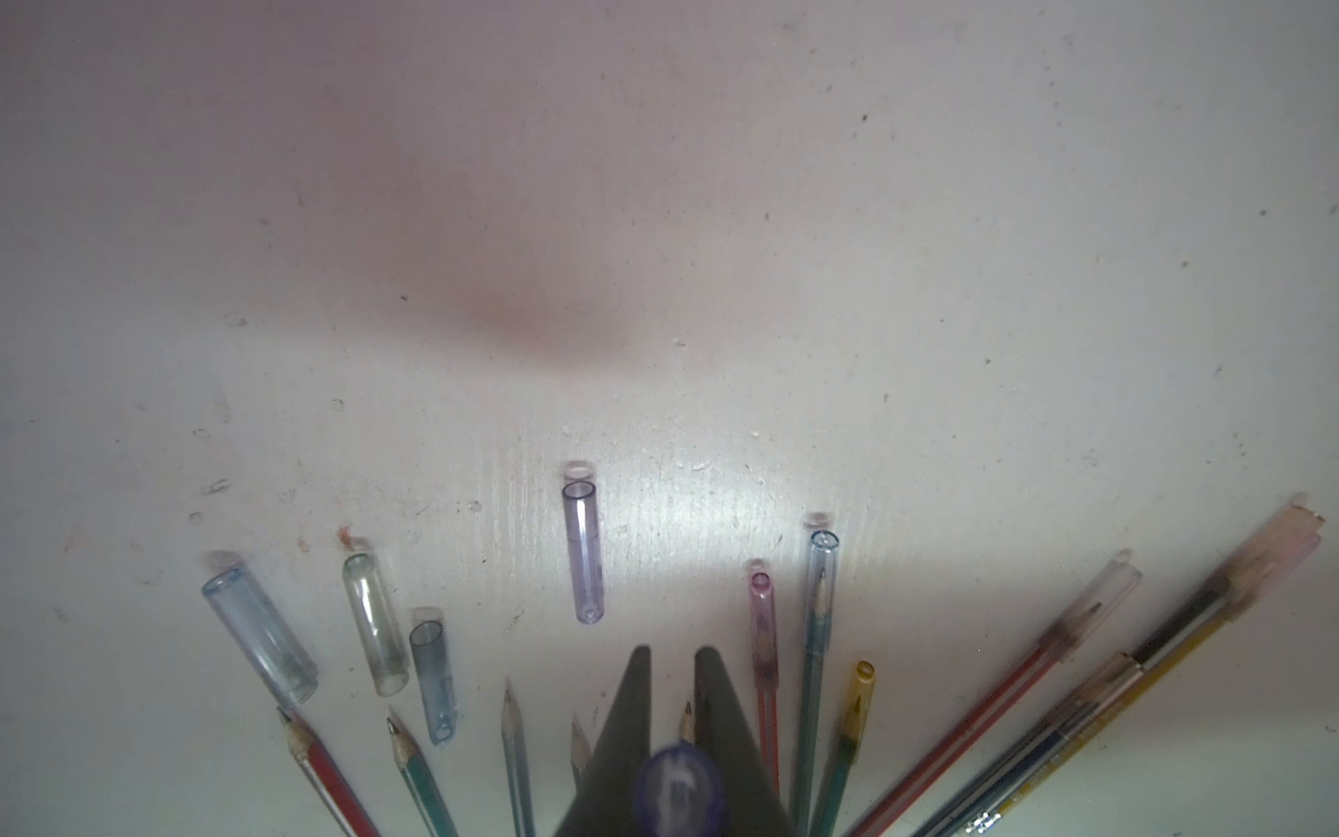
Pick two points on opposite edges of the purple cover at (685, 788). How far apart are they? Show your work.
Real size: about 1.1 cm
Endpoints: (637, 788), (724, 788)
Apparent size = 724 - 637 = 87 px
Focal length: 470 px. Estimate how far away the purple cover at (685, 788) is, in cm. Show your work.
Distance = focal length * real size / apparent size = 470 * 1.1 / 87 = 5.9 cm
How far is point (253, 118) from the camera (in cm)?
10.7
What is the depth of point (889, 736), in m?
0.214
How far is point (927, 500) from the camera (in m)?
0.171
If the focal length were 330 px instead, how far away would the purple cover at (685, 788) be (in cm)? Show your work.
Distance = focal length * real size / apparent size = 330 * 1.1 / 87 = 4.2 cm
